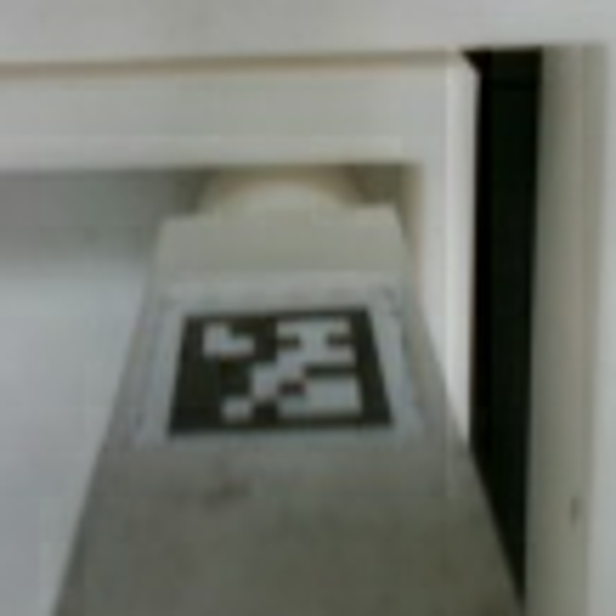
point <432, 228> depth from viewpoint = 4.8 inches
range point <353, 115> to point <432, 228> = 0.6 inches
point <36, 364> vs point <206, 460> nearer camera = Point <206, 460>
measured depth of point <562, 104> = 5.1 inches
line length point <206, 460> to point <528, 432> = 3.2 inches
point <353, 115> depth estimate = 4.6 inches
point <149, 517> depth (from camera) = 2.9 inches
